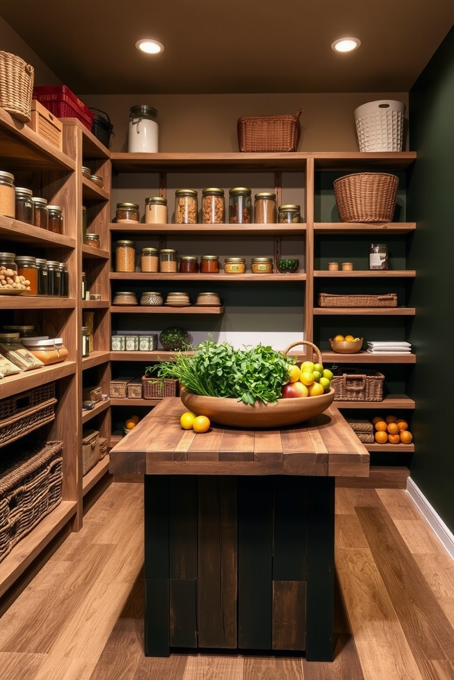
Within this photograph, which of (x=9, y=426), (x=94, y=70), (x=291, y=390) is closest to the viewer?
(x=291, y=390)

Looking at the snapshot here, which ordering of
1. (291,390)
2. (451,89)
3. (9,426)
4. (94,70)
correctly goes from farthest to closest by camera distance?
(94,70), (451,89), (9,426), (291,390)

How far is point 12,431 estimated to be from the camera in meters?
2.36

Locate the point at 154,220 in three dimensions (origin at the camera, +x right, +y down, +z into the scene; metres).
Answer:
(-0.49, -0.81, 3.66)

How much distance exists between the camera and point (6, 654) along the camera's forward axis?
1.91 metres

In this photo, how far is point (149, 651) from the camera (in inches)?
75.0

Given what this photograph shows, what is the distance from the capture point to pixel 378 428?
3688mm

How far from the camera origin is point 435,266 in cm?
315

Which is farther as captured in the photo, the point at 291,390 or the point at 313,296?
the point at 313,296

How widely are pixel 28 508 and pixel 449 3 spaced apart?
319cm

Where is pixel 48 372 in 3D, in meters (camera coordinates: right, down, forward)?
(-0.85, 0.15, 2.56)

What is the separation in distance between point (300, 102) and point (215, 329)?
1.73m

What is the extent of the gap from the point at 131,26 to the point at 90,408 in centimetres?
221

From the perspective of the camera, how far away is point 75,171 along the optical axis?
9.57ft

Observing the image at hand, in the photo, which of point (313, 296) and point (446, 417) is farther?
point (313, 296)

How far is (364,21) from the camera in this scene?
289cm

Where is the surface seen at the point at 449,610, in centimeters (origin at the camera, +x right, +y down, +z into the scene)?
(91, 110, 220)

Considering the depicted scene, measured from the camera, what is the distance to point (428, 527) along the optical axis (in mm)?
3057

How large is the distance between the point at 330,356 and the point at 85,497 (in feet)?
5.91

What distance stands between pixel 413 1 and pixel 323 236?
1.56m

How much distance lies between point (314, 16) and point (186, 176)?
1434 millimetres

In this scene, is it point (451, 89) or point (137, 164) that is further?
point (137, 164)

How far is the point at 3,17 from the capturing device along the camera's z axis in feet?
9.39
